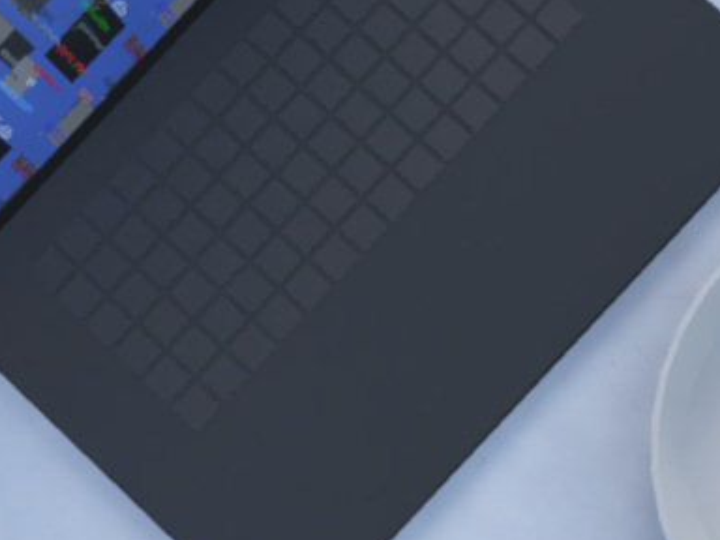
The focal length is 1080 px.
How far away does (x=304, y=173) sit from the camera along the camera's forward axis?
1.675ft

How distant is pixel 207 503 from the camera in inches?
19.43

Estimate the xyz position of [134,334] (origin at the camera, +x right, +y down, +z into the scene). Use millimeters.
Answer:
(-106, 30, 501)

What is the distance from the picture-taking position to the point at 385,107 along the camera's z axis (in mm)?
516

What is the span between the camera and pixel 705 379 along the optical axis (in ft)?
1.680

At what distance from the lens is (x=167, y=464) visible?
0.495 meters

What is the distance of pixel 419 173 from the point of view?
51.1 centimetres

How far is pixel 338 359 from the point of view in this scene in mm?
502

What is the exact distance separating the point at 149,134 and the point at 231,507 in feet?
0.590

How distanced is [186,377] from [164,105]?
13.0cm

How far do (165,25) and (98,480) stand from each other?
8.56 inches

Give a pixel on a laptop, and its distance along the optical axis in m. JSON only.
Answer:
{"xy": [184, 149], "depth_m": 0.512}

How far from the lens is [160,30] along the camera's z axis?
0.506 m

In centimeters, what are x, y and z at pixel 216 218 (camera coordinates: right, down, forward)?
(-6.8, -2.4, 50.7)
